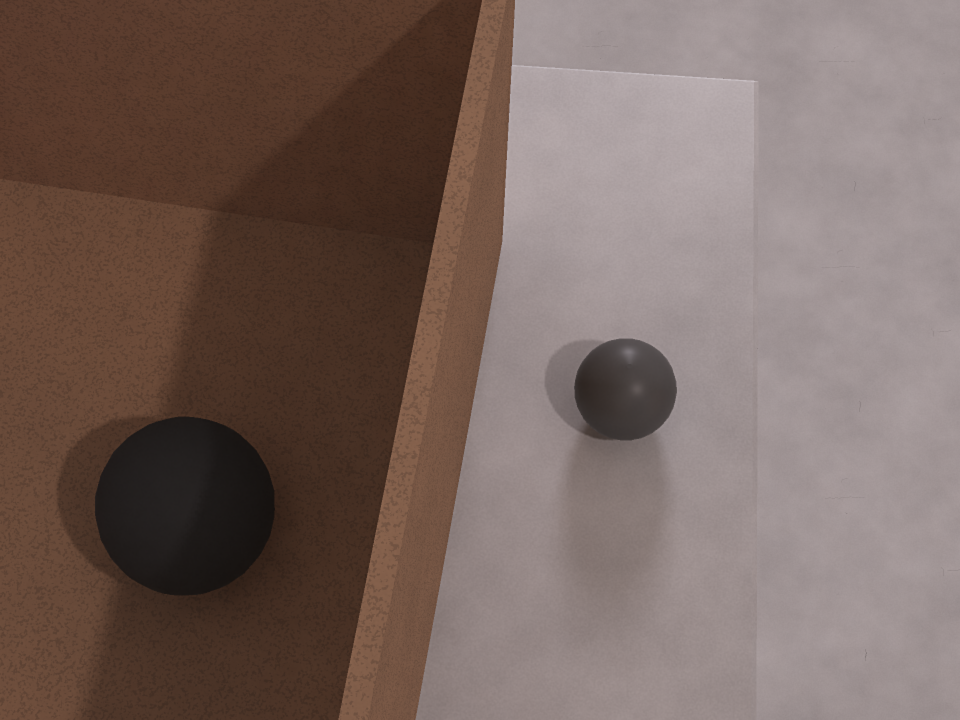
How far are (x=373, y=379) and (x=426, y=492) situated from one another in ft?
0.51

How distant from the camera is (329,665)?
62.9 cm

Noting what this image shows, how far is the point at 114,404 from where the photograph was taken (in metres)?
0.67

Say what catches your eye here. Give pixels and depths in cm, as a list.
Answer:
- ball (625,389): 64.2 cm

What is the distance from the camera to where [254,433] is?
2.183ft

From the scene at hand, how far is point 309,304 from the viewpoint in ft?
2.26

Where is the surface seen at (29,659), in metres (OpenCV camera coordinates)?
(-0.145, 0.096, 0.628)

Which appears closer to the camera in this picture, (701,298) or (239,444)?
(239,444)

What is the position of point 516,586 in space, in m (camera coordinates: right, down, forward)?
(0.012, 0.075, 0.645)

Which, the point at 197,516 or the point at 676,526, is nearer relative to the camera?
the point at 197,516

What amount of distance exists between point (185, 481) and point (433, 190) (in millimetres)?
140

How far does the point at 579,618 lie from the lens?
0.64 metres

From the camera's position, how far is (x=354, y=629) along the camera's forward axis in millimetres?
635

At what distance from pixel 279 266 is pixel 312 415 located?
2.36 inches

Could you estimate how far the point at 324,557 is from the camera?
2.118ft

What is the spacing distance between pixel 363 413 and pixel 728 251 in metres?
0.15

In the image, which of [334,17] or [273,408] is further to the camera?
[273,408]

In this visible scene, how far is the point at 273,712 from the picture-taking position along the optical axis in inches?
24.47
